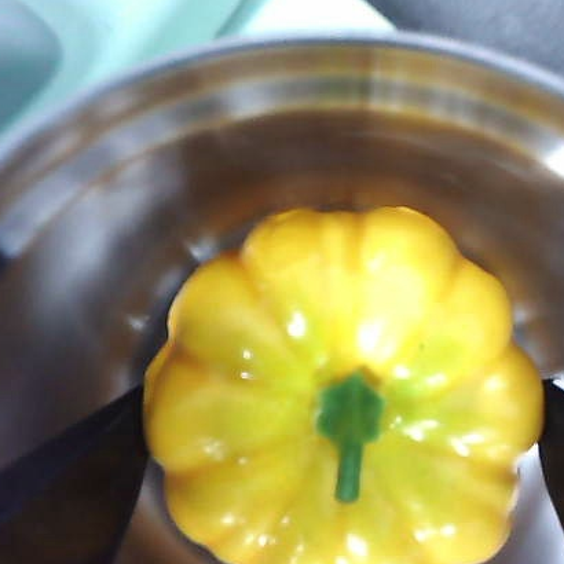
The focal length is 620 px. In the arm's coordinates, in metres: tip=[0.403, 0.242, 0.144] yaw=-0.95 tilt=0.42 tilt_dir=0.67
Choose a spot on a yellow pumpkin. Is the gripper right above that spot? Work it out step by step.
Yellow pumpkin: pixel (344, 384)
Where the gripper would land: (346, 405)
Error right in the image ≈ -0.001 m
Error up in the image ≈ 0.008 m
Image right, in the arm's axes = (cos(yaw), sin(yaw)) = (cos(-0.95), sin(-0.95)) = (0.582, -0.813)
Image up, in the arm's axes = (-sin(yaw), cos(yaw)) = (0.813, 0.582)
Move = error right × image right + error up × image up = -0.001 × (0.582, -0.813) + 0.008 × (0.813, 0.582) = (0.006, 0.005) m
New position = tip + move = (0.403, 0.242) + (0.006, 0.005) = (0.409, 0.247) m
Distance to move = √(0.006² + 0.005²) = 0.008 m
Lined up (within 0.02 m)? 0.008 < 0.02, so yes
